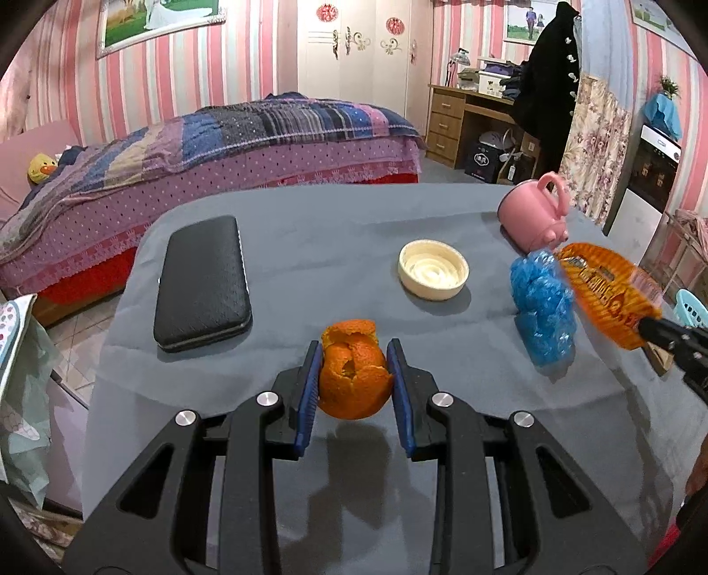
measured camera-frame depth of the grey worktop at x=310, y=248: 25.3 cm
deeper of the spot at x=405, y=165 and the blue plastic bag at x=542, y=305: the spot at x=405, y=165
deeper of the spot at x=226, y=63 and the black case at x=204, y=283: the spot at x=226, y=63
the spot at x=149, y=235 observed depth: 27.0 cm
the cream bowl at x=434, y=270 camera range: 22.9 cm
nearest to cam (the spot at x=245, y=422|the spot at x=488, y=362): the spot at x=245, y=422
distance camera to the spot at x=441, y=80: 224.4 cm
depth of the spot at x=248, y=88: 211.0 cm
